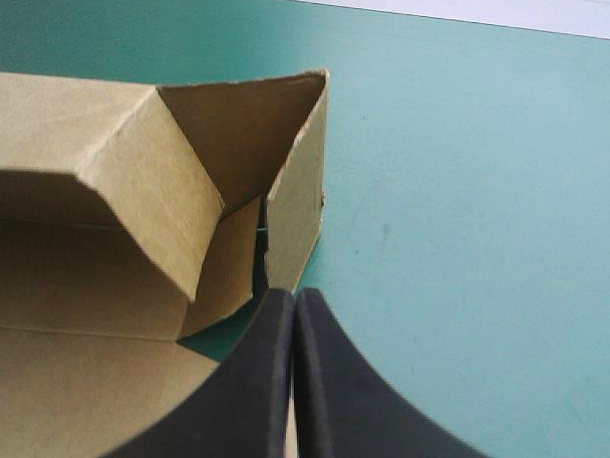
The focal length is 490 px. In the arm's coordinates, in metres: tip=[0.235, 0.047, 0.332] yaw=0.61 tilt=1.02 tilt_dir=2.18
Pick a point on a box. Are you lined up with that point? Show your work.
Box: pixel (91, 214)
Spot straight below the gripper: below the picture
Error right in the picture ≈ -0.161 m
Error up in the picture ≈ 0.186 m
Picture right, in the arm's axes = (cos(yaw), sin(yaw)) = (cos(0.61), sin(0.61)) = (0.820, 0.573)
Picture up, in the arm's axes = (-sin(yaw), cos(yaw)) = (-0.573, 0.820)
Move = error right × picture right + error up × picture up = -0.161 × (0.820, 0.573) + 0.186 × (-0.573, 0.820) = (-0.239, 0.060) m
Goal = tip + move = (0.235, 0.047) + (-0.239, 0.060) = (-0.004, 0.107) m
Length of the move = √((-0.239)² + 0.060²) = 0.246 m
Lined up (within 0.02 m)? 0.246 ≥ 0.02, so no
